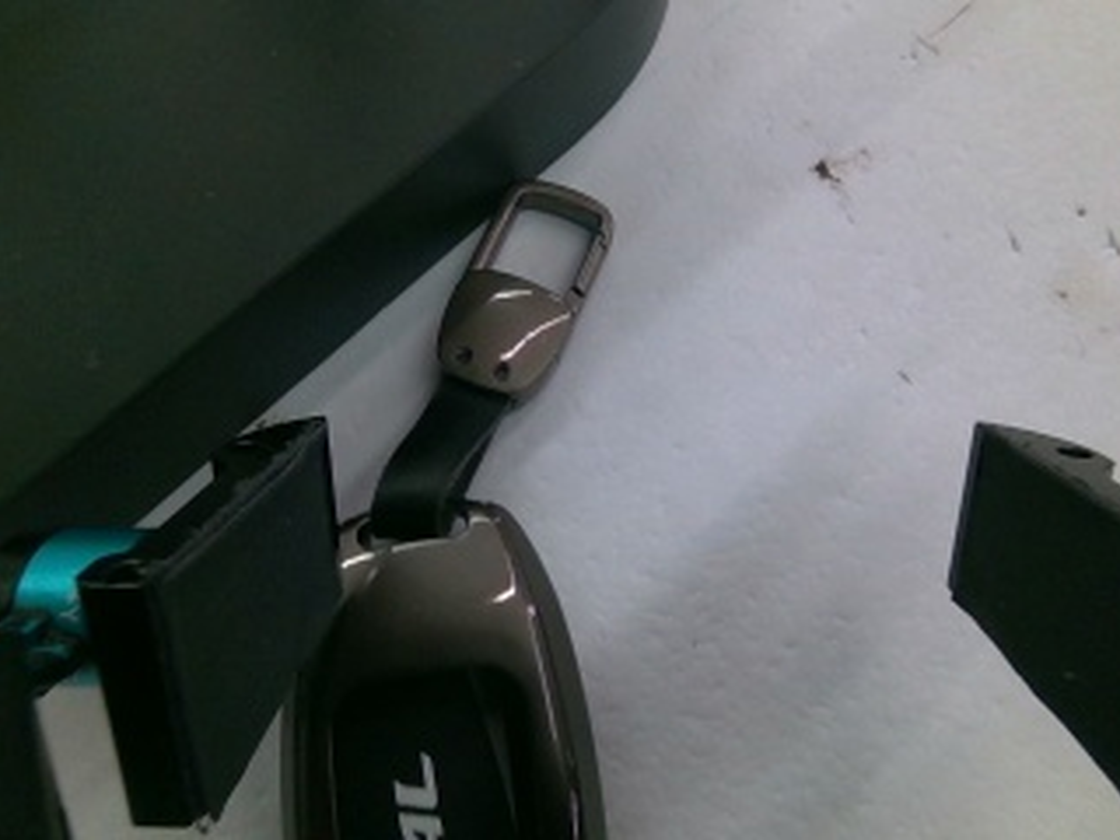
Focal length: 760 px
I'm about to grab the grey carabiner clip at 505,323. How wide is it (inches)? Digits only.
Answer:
0.8
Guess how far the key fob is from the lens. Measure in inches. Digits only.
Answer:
4.1
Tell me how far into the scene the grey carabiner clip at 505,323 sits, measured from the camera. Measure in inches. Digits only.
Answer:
5.0
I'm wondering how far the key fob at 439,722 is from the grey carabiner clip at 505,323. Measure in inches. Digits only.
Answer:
2.5
